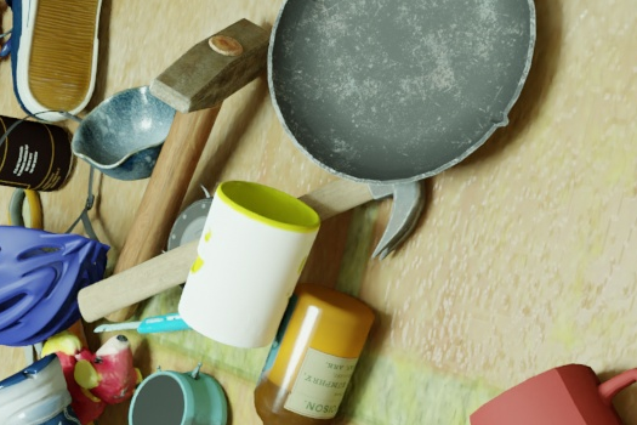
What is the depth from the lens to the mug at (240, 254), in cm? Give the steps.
Edge pixels: (272, 187), (218, 342)
Physical size across the view ≈ 12.7 cm
Size in the image = √((272 - 218)² + (342 - 187)²) = 164 px
Focal length ≈ 1110 px
Depth = focal length · physical size / size in the image = 1110 · 12.7 / 164 = 86.0 cm
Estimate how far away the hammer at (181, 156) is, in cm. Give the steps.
Edge pixels: (258, 24), (116, 275)
Physical size across the view ≈ 25.7 cm
Size in the image = √((258 - 116)² + (275 - 24)²) = 288 px
Depth = focal length · physical size / size in the image = 1110 · 25.7 / 288 = 99.1 cm
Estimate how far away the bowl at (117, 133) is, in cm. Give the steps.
Edge pixels: (147, 86), (103, 174)
Physical size across the view ≈ 9.2 cm
Size in the image = √((147 - 103)² + (174 - 86)²) = 98 px
Depth = focal length · physical size / size in the image = 1110 · 9.2 / 98 = 104.2 cm
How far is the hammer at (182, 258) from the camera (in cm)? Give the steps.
Edge pixels: (88, 286), (421, 210)
Physical size across the view ≈ 28.4 cm
Size in the image = √((421 - 88)² + (286 - 210)²) = 342 px
Depth = focal length · physical size / size in the image = 1110 · 28.4 / 342 = 92.2 cm
